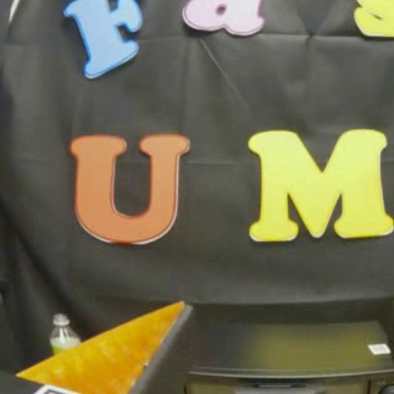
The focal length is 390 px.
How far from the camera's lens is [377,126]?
903 millimetres

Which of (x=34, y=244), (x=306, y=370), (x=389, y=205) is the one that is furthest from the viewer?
(x=34, y=244)

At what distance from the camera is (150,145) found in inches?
38.20

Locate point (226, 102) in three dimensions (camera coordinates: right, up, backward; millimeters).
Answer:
(69, 270, -963)

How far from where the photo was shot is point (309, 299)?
2.852ft

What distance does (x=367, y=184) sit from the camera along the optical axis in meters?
0.887

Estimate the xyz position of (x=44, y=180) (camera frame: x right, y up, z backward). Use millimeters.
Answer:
(-404, 38, -972)

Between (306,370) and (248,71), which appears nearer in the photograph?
(306,370)

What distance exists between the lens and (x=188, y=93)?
0.971 metres

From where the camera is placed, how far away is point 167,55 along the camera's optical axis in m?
0.986

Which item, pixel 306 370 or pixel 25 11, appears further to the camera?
pixel 25 11

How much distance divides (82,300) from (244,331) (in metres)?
0.459

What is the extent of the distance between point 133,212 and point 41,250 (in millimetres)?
286

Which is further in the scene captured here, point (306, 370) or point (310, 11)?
point (310, 11)

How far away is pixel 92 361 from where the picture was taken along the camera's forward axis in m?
0.110

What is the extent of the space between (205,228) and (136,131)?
0.328m

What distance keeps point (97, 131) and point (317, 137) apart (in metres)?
0.567

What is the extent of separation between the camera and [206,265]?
0.918 metres

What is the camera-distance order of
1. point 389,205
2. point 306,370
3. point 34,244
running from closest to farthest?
point 306,370 → point 389,205 → point 34,244

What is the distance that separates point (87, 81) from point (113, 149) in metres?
0.240

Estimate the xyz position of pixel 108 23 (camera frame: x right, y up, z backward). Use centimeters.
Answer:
(-28.6, 54.9, -101.1)

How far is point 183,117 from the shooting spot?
0.968 m

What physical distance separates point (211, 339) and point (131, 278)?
33.9 centimetres
